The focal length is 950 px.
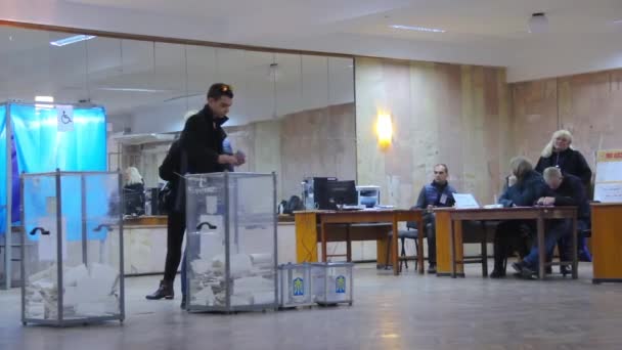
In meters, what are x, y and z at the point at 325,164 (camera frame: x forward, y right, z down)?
(14.30, 0.22, -0.16)

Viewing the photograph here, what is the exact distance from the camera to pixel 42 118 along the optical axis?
1108cm

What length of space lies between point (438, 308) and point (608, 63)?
9.01 metres

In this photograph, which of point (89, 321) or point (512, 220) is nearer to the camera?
point (89, 321)

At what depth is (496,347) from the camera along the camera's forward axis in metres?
4.97

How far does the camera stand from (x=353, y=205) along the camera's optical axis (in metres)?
12.1

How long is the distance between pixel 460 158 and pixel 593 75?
2479 mm

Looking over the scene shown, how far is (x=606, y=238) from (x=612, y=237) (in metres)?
0.06

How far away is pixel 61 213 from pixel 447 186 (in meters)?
7.48

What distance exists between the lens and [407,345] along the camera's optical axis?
5090 mm

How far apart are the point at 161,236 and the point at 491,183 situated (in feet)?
19.6

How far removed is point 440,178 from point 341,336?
24.7 ft

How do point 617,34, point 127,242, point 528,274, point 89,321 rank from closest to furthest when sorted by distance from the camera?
point 89,321, point 528,274, point 127,242, point 617,34

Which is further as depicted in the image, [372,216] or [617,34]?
[617,34]

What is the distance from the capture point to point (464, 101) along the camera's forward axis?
15.8 meters

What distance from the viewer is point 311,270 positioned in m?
7.45

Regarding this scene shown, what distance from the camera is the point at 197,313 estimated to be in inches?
276

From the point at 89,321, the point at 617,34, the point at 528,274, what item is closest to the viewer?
the point at 89,321

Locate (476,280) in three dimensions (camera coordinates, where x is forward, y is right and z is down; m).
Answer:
(10.27, 1.79, 1.15)

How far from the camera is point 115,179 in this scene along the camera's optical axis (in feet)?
21.3

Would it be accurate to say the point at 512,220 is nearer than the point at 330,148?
Yes

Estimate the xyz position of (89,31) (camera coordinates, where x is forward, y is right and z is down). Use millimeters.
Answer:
(12070, -2817, -1828)

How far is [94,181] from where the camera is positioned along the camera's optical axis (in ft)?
21.0
